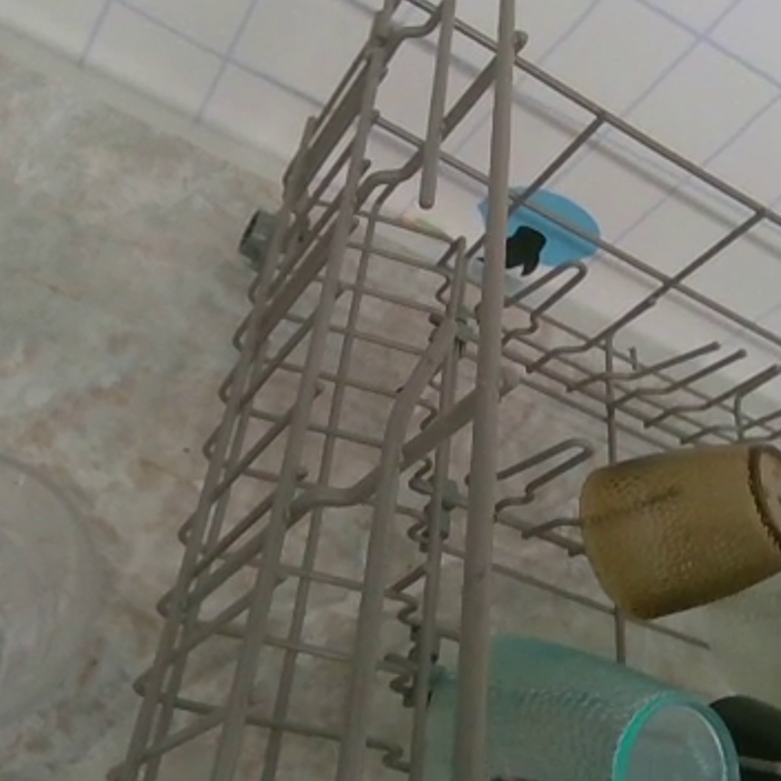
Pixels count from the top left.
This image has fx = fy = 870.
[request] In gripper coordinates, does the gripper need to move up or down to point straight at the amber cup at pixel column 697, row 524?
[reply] Down
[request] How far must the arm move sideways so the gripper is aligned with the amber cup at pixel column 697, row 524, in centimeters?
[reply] Right 12.9 centimeters
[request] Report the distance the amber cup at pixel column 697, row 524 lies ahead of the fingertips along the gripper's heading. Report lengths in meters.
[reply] 0.214 meters
